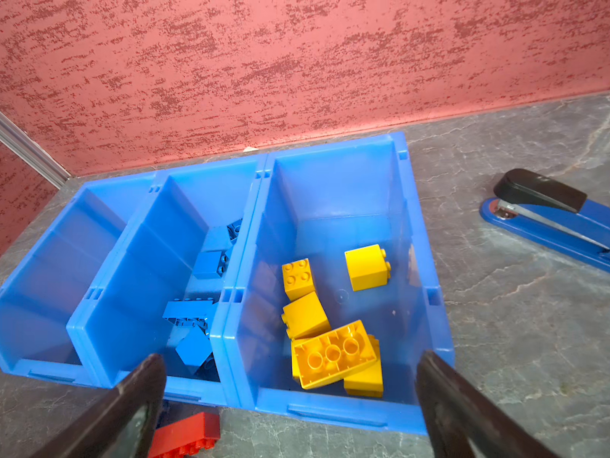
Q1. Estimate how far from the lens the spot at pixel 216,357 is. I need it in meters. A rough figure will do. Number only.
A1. 0.20

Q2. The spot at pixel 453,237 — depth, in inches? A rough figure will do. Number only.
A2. 13

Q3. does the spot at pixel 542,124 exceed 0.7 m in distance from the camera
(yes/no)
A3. no

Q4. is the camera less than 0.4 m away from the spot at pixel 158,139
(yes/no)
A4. no

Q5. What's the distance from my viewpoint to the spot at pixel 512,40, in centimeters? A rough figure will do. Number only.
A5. 38

